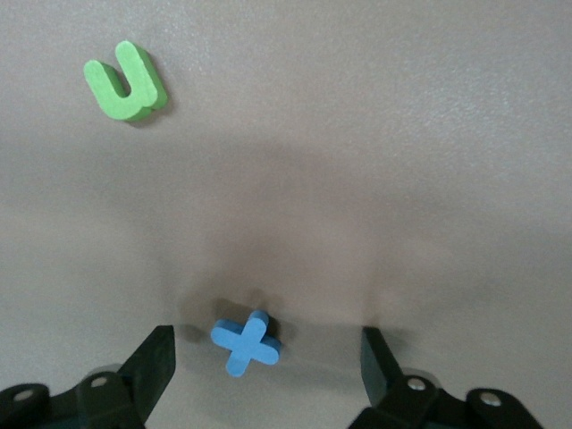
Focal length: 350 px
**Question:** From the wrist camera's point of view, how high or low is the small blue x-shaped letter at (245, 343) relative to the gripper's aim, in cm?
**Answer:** 1.3cm up

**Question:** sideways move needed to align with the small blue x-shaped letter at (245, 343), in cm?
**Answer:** 0.7cm to the left

